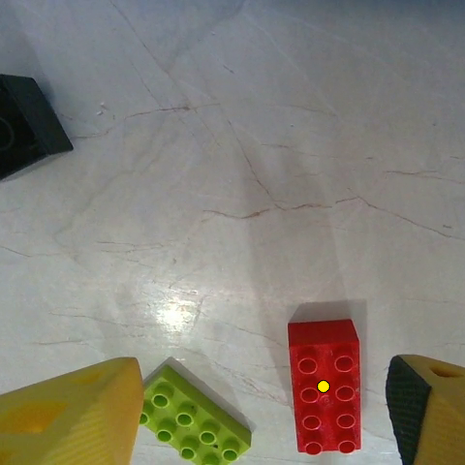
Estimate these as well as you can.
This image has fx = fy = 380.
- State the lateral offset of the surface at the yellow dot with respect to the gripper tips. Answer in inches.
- 1.1 inches right
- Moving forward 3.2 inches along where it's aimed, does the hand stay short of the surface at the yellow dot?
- No
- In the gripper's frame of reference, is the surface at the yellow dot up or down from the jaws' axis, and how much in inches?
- 2.7 inches down
